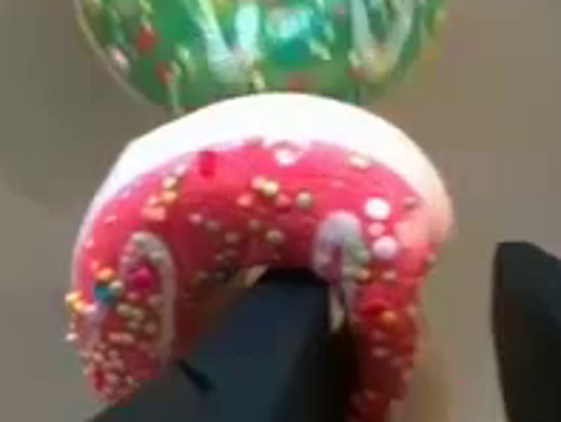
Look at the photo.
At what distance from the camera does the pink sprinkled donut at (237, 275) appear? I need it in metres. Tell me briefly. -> Approximately 0.095 m.
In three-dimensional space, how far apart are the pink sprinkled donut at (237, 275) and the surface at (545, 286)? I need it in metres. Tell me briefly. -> Best guess: 0.031 m.
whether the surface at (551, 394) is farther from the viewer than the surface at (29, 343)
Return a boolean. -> false
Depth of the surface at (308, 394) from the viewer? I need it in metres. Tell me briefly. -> I'd say 0.082 m.
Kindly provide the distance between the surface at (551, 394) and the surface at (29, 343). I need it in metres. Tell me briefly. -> My estimate is 0.078 m.
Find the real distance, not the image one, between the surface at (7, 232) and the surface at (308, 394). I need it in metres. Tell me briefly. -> Close to 0.066 m.
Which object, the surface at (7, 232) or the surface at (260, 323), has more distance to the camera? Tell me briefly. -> It's the surface at (7, 232).
